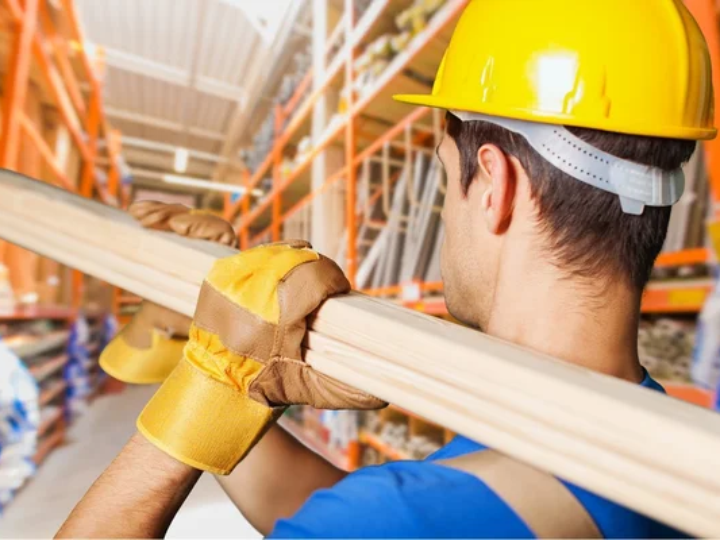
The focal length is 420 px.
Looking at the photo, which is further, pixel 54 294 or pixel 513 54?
pixel 54 294

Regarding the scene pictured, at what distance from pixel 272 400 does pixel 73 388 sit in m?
5.11

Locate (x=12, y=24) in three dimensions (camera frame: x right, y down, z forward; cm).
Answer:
(-231, -163, 281)

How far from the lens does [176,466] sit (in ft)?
2.06

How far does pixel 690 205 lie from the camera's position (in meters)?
1.59

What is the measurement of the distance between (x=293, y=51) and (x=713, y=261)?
22.0 feet

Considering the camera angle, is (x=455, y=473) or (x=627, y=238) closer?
(x=455, y=473)

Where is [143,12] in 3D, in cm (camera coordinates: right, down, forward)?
(-322, -383, 626)

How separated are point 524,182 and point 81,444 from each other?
211 inches

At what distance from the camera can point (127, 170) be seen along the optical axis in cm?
937

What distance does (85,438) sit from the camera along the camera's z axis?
15.5 feet

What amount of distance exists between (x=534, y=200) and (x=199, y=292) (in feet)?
1.91

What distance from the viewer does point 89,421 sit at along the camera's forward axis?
5.36 metres

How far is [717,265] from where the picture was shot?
1293mm

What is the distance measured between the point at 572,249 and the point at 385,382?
37 centimetres

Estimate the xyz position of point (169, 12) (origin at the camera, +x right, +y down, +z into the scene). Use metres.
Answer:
(-2.79, -3.77, 6.16)

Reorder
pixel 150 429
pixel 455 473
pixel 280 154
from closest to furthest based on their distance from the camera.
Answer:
pixel 455 473 < pixel 150 429 < pixel 280 154

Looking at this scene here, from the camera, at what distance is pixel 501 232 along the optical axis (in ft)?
2.37

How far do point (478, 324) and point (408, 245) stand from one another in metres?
2.40

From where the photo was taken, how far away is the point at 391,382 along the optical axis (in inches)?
21.7

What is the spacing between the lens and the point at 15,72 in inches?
105

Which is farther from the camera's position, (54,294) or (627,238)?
(54,294)

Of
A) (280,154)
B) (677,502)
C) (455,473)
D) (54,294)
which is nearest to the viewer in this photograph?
(677,502)
